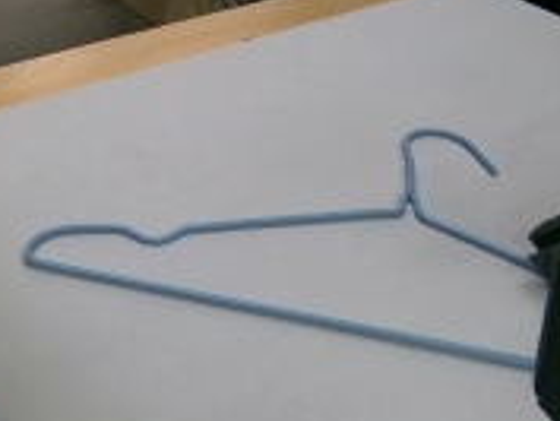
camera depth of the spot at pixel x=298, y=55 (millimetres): 562
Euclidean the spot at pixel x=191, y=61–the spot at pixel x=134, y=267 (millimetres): 234
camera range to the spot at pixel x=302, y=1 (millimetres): 689
